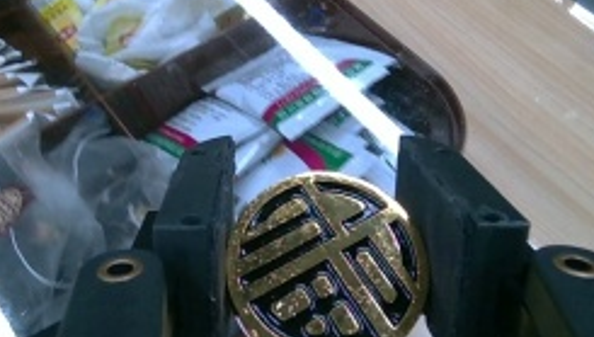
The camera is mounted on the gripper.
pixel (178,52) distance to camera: 25.7 cm
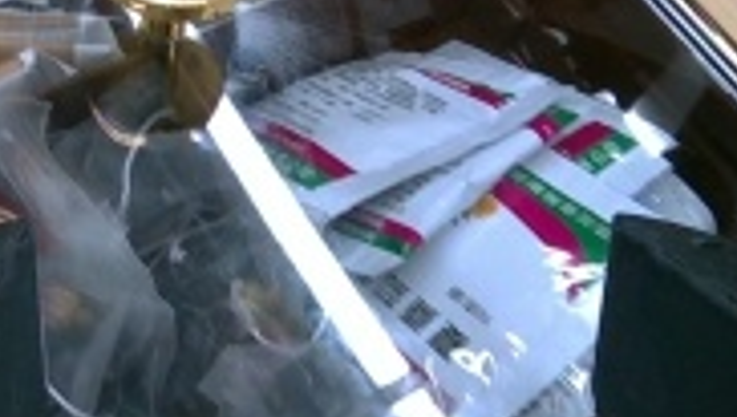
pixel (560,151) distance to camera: 23.0 cm
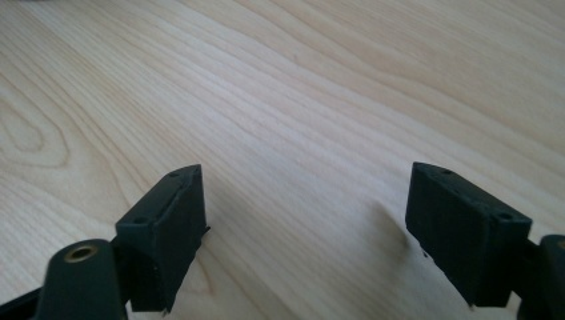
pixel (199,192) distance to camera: 8.5 cm
